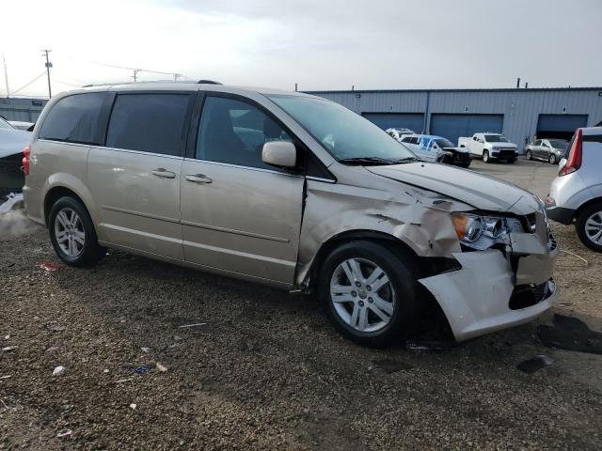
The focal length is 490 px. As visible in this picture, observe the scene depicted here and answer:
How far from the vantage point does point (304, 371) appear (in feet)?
10.2

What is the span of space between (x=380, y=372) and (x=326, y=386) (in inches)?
15.3

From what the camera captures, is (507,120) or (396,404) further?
(507,120)

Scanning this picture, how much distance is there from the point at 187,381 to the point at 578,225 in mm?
5439

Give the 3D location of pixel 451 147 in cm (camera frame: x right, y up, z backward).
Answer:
(766, 396, -2481)

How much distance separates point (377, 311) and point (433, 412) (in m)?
0.79

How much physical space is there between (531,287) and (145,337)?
2.74 m

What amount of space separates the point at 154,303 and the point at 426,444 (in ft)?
8.58

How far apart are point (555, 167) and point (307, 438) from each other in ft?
93.0

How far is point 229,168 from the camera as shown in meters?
3.76

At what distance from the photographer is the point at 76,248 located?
4965 millimetres

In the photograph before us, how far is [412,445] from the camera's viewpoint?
2.39 meters

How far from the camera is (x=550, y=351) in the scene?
11.2ft

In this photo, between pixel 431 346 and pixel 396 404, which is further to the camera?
pixel 431 346

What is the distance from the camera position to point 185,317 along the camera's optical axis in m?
3.92

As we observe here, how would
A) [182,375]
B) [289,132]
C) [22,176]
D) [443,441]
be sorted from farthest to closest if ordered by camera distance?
[22,176] → [289,132] → [182,375] → [443,441]

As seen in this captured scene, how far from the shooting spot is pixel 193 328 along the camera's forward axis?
3715 mm

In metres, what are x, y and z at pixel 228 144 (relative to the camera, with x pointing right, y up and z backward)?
(-0.58, 0.65, -3.86)

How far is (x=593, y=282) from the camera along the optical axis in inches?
194

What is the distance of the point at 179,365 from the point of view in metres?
3.15

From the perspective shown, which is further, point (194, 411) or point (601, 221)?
point (601, 221)

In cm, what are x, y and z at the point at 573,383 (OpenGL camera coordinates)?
(167, -97, -298)

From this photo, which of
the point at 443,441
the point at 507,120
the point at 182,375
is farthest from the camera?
the point at 507,120
